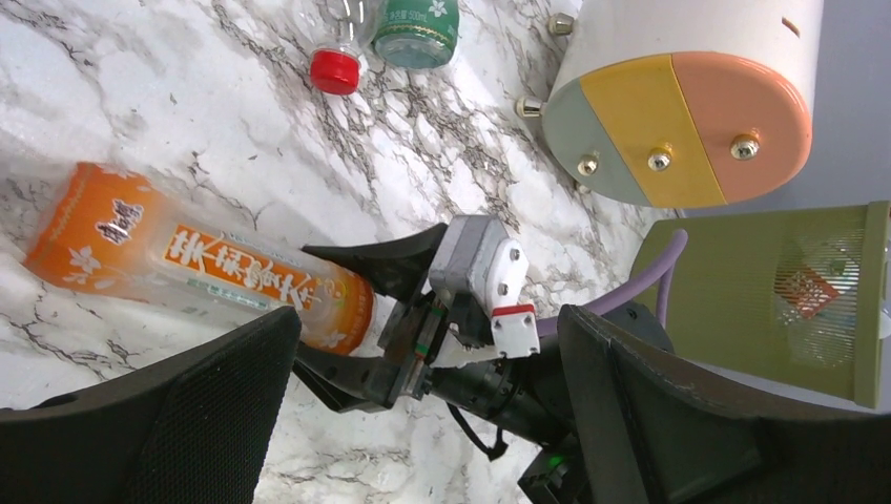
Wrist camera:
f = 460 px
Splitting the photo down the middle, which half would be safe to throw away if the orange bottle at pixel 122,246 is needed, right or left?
Right
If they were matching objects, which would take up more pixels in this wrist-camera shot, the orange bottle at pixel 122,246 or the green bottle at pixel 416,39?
The orange bottle
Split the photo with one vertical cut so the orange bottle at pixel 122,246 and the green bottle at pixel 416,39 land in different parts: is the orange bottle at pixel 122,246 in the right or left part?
Left
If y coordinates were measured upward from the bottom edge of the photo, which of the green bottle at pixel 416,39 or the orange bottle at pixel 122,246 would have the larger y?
The green bottle
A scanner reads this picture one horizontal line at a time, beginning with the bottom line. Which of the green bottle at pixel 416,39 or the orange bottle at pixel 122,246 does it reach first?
The orange bottle
